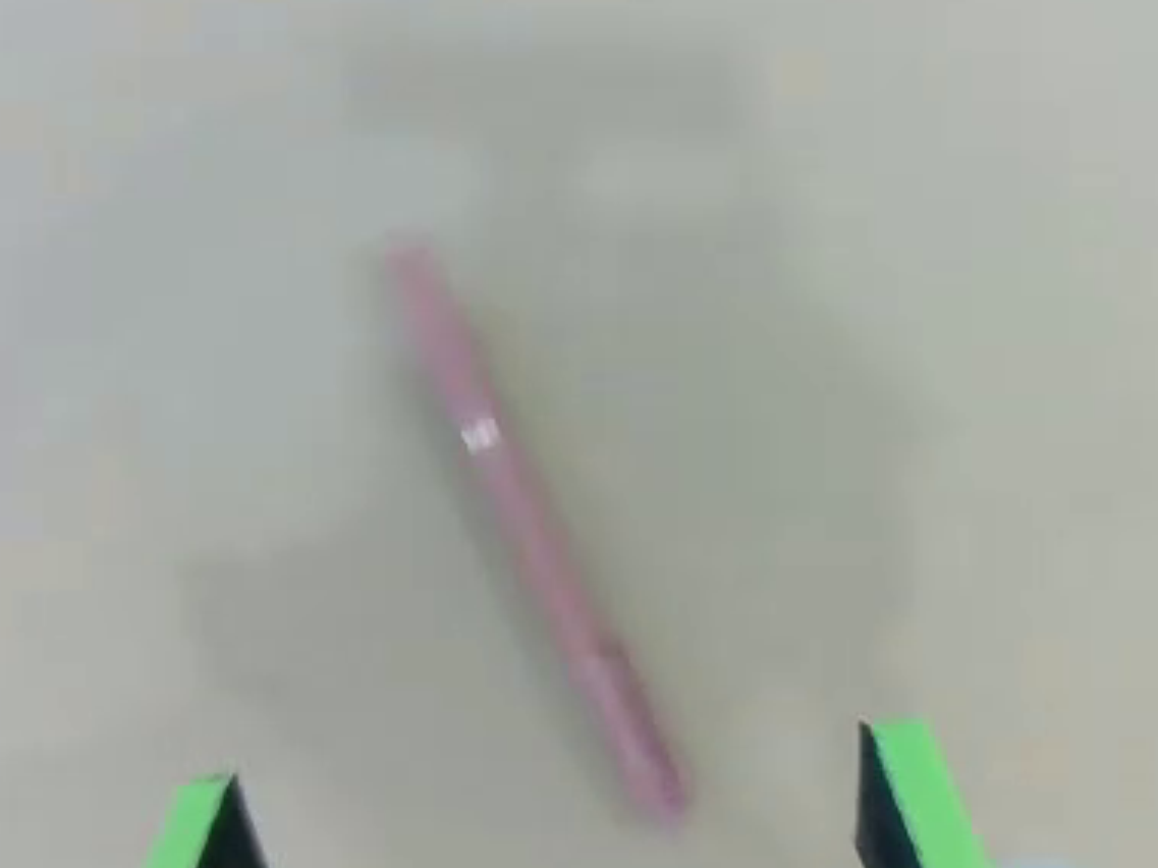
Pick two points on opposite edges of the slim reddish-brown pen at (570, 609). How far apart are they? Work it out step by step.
Physical size: about 14.3 cm
Edge pixels: (397, 252), (674, 821)
Size in the image = sqrt((674 - 397)^2 + (821 - 252)^2) = 633 px
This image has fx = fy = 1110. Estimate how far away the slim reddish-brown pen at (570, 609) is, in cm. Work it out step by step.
Distance from the camera = focal length * physical size / size in the image = 1110 * 14.3 / 633 = 25.1 cm
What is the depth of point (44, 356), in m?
0.24
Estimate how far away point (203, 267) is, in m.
0.23
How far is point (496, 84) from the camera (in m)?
0.22
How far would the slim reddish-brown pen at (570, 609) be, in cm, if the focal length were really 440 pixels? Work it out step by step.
Distance from the camera = focal length * physical size / size in the image = 440 * 14.3 / 633 = 9.9 cm
